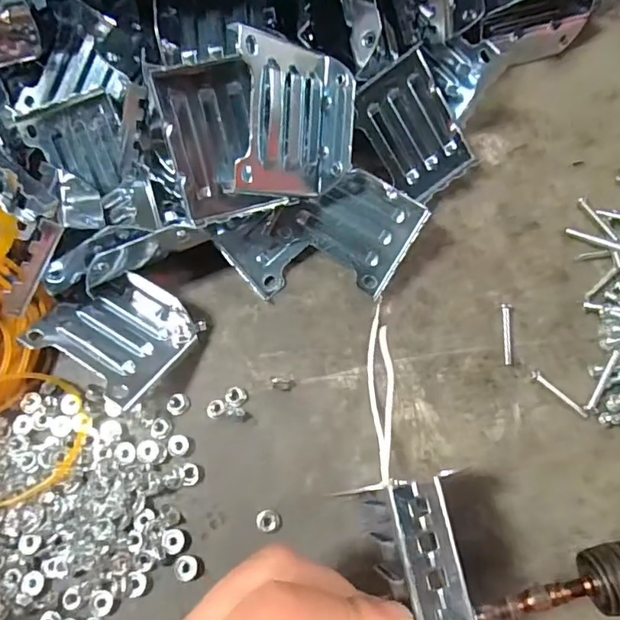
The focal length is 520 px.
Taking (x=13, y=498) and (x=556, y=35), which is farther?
(x=556, y=35)

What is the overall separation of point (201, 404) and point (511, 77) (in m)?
0.23

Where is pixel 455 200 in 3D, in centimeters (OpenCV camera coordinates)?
(7.1, -5.3, 25.4)

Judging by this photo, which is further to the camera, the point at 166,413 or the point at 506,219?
the point at 506,219

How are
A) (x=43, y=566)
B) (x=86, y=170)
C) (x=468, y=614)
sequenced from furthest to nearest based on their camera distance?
(x=86, y=170) > (x=43, y=566) > (x=468, y=614)

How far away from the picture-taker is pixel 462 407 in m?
0.22

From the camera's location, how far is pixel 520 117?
0.878 ft

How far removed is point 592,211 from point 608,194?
0.02 meters

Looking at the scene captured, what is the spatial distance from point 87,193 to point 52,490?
12.9 centimetres

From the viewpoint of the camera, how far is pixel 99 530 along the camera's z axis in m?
0.20

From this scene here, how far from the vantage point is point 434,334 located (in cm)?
23.5

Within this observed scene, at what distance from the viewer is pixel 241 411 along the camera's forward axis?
22.3cm

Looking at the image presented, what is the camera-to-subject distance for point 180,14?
0.22 m

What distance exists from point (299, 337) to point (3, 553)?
147mm

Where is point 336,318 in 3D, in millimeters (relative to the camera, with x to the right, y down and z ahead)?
(12, 4, 239)

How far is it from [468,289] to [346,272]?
5.7cm

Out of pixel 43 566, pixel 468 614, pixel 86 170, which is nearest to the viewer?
pixel 468 614

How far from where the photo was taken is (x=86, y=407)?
0.23 m

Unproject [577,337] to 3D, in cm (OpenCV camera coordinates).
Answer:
(11.8, 1.2, 23.0)

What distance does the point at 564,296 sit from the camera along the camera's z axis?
0.24m

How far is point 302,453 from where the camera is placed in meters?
0.22

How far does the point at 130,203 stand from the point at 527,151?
19.3 cm
